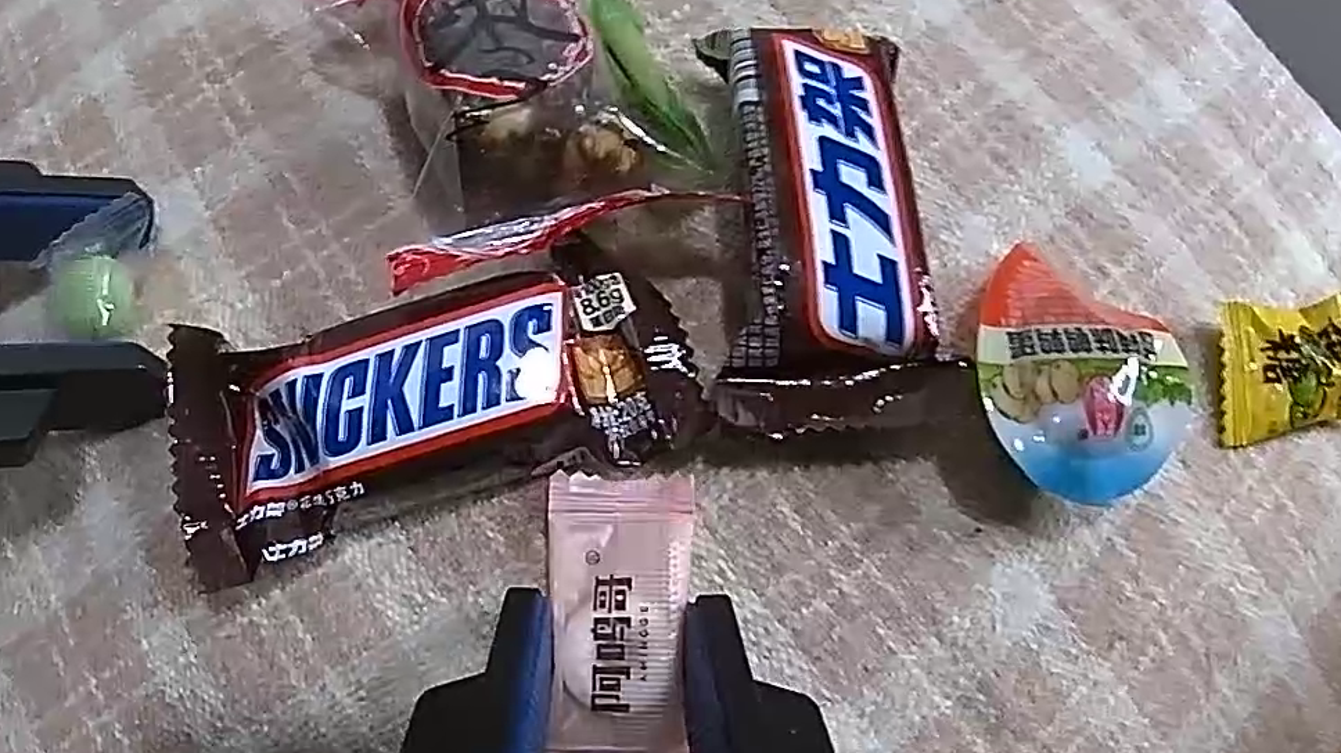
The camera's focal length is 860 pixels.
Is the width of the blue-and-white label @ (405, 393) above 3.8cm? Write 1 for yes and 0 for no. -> 0
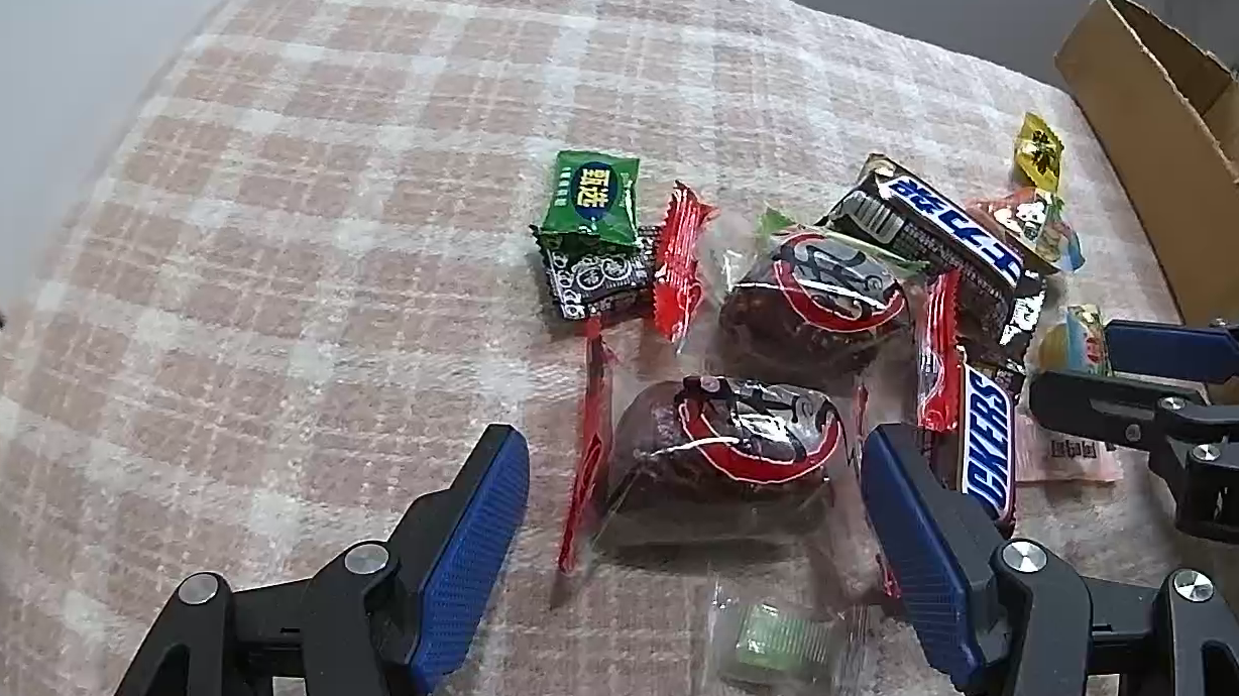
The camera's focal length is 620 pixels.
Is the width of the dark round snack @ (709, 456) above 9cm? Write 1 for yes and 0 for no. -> 0
